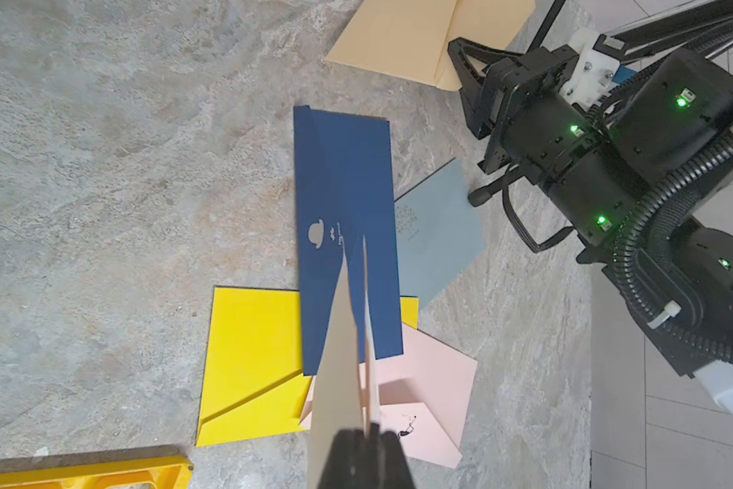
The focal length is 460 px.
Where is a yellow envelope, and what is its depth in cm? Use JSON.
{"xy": [254, 387], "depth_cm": 37.1}
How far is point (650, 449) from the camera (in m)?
0.68
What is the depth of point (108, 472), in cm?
29.5
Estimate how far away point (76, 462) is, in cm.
29.6
